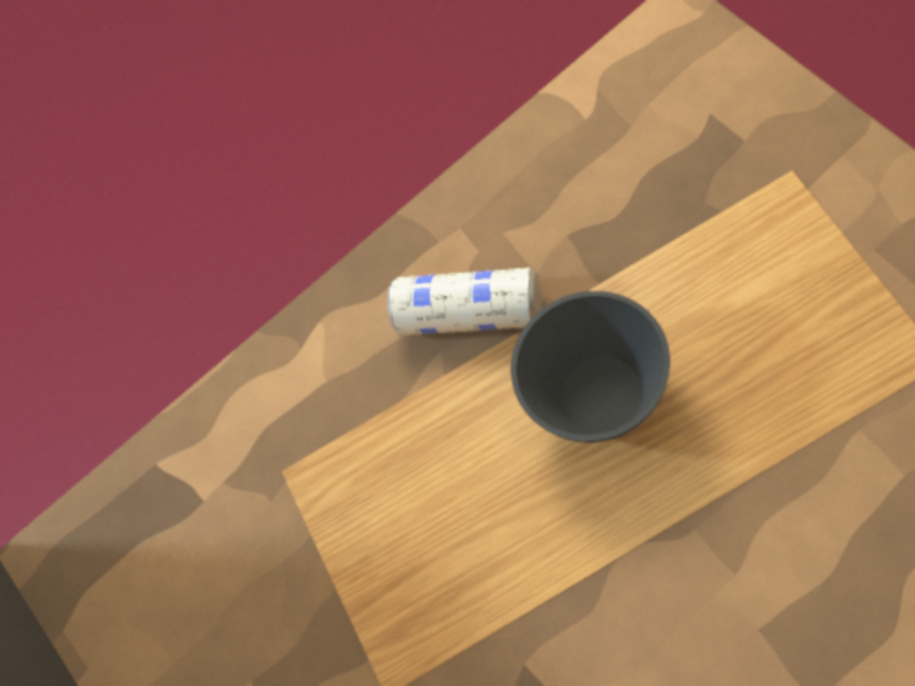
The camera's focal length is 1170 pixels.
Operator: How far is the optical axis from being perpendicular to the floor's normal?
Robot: 63°
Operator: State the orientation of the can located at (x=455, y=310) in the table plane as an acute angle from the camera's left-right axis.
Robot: 2°
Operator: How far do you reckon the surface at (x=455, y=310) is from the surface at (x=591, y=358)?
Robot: 0.13 m
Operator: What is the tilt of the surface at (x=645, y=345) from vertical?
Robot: 23°
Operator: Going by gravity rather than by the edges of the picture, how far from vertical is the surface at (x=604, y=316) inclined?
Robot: 21°
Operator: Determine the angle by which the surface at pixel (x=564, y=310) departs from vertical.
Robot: 15°
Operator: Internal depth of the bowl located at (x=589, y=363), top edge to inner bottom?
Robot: 0.07 m
